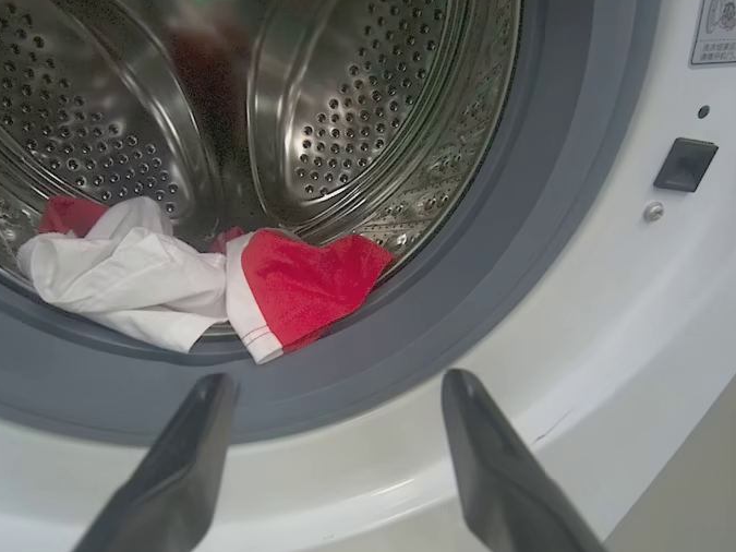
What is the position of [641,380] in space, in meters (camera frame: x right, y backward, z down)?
(0.156, -0.307, 0.060)

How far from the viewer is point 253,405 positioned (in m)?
0.290

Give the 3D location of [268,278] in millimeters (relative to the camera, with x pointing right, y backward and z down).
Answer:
(-60, -321, 2)

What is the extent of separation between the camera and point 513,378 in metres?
0.307

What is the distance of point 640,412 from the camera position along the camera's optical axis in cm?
31.7

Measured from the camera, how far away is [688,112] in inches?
9.39

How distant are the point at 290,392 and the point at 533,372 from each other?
0.140m

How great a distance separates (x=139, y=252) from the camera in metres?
0.292

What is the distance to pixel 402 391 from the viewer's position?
30.4 cm

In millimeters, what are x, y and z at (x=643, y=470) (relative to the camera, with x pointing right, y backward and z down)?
(177, -338, 125)

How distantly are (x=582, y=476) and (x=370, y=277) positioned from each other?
184mm

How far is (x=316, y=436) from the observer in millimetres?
310

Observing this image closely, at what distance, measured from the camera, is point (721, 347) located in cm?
29.6

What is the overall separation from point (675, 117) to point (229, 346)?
0.249 m

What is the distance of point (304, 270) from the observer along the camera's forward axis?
331 millimetres

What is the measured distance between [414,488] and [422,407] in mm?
67

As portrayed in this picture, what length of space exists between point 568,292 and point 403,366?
0.094 metres

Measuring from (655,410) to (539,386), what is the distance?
7.1 centimetres
